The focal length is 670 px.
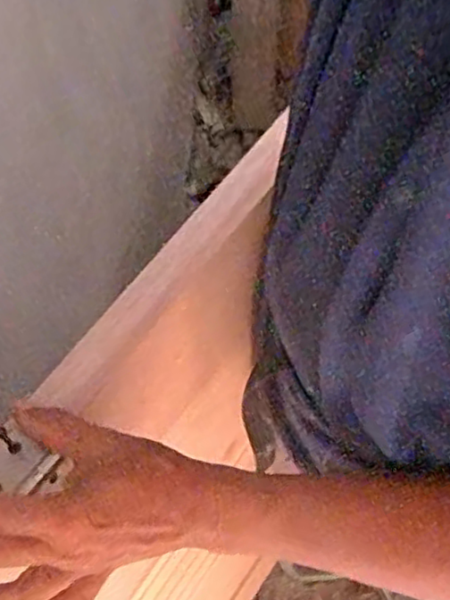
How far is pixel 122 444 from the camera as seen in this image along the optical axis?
381 mm

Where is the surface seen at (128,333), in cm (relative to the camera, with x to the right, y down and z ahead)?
(-6.5, 2.7, 46.3)

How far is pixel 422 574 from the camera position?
328 mm

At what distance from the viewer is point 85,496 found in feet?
1.177

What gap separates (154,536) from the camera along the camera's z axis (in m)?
0.360

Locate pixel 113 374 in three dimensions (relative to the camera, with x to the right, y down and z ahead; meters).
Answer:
(-0.073, 0.053, 0.450)

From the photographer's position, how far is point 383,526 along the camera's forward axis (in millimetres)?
341

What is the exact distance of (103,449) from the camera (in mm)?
378

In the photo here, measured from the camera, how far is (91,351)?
0.452 m

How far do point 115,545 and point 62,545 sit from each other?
29 millimetres

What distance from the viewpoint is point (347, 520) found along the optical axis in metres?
0.349

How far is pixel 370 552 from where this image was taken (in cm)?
34.3

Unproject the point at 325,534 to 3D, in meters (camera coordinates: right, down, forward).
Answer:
(0.056, 0.132, 0.355)
